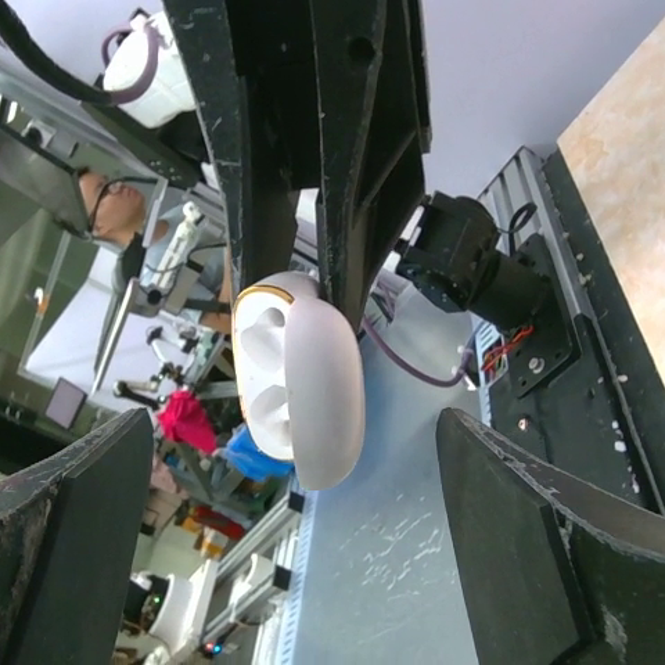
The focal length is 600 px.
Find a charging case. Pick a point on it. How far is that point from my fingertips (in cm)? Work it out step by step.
Where the fingertips would meet: at (294, 419), depth ≈ 14.9 cm
Charging case: at (295, 345), depth ≈ 14.3 cm
Ahead = object depth - fingertip depth = 14.3 - 14.9 = -0.6 cm
Right of the fingertips ≈ 0.0 cm
Down from the fingertips ≈ -1.8 cm
Total distance = sqrt(ahead^2 + right^2 + down^2) = sqrt((-0.6)^2 + 0.0^2 + (-1.8)^2) = 1.9 cm
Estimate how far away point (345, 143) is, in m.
0.165
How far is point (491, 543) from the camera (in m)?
0.107
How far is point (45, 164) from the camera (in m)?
0.747
